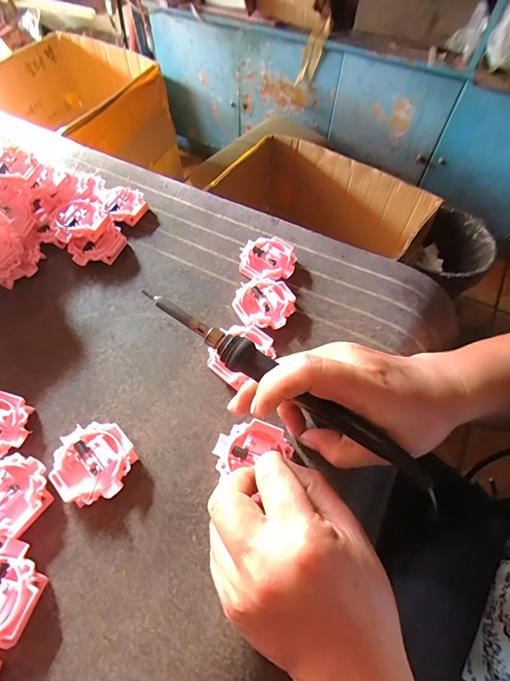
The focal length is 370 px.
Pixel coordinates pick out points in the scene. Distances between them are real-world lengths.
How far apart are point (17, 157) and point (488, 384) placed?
1.507 feet

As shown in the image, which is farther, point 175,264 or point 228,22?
point 228,22

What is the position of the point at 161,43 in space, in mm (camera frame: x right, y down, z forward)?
(-319, -1009, 1249)

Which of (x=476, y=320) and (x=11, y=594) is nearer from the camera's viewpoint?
(x=11, y=594)

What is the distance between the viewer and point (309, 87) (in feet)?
3.61

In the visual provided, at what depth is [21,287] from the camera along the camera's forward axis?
0.35m

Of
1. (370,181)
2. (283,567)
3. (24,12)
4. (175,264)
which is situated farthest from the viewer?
(24,12)

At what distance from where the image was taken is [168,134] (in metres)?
1.04

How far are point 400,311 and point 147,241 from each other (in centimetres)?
26.1

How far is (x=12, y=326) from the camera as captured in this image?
1.081 ft

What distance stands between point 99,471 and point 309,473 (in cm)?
14.2

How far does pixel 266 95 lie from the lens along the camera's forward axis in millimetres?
1194

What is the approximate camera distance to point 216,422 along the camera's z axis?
0.28 meters

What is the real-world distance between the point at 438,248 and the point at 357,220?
0.33 metres

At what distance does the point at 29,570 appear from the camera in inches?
8.70

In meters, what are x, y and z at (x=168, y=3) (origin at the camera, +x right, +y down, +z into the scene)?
(-0.265, -1.028, 1.121)

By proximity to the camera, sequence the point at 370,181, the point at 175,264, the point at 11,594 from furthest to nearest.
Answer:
the point at 370,181 → the point at 175,264 → the point at 11,594

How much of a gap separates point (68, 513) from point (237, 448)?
12.1 centimetres

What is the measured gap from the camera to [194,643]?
0.21 metres

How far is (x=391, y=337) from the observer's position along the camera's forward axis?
0.32 m

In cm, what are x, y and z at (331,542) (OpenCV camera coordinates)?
(3.7, 9.9, 17.9)

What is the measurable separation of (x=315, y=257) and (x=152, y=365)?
0.629 ft

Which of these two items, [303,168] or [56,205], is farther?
[303,168]
